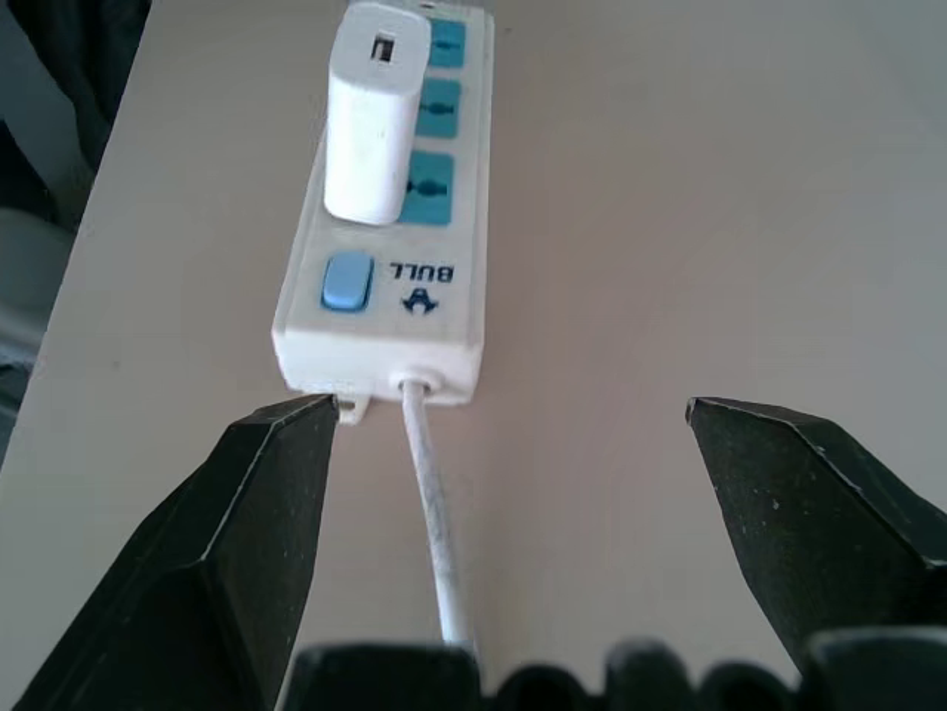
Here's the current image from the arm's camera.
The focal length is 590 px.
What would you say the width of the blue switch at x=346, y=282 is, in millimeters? Probably around 13 mm.
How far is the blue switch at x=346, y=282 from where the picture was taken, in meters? Around 0.16 m.
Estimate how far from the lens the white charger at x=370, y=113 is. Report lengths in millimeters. It's about 146 mm away.
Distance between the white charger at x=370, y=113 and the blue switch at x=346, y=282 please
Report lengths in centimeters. roughly 4 cm
